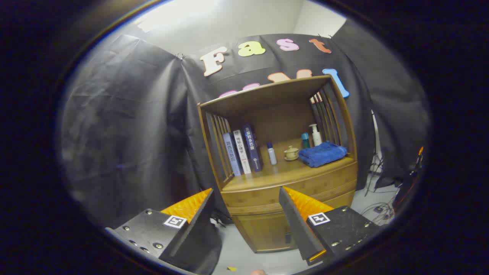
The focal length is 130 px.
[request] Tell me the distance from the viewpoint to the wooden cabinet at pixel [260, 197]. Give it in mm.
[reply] 410 millimetres
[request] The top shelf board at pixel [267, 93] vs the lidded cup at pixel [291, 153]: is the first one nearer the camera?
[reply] Yes
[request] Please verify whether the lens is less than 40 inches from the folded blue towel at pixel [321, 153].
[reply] Yes
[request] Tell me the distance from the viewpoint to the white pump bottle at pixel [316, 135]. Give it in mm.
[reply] 638 millimetres
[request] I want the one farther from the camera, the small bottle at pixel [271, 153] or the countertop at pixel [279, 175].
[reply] The small bottle
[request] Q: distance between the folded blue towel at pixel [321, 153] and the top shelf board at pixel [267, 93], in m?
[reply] 0.368 metres
